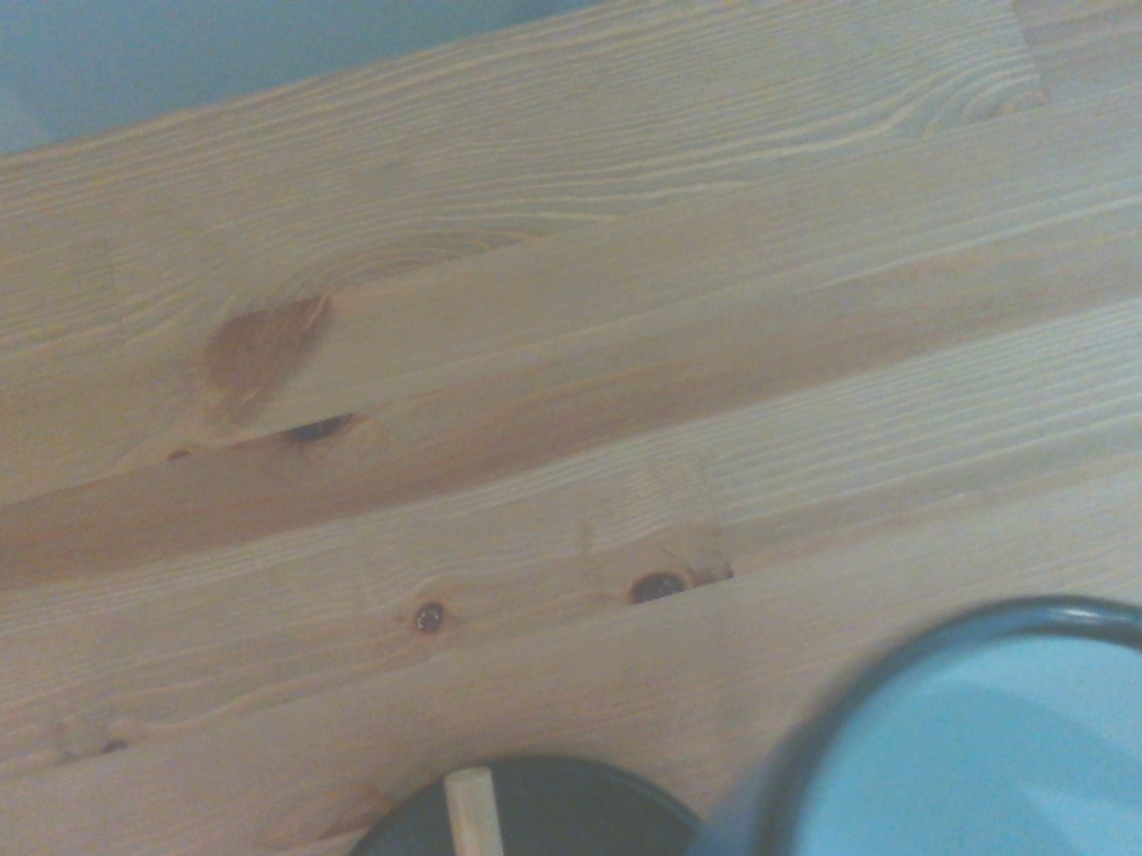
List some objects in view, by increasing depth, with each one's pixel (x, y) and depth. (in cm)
- dark round lid: [546, 805]; 35.6 cm
- light blue bowl: [1014, 728]; 36.6 cm

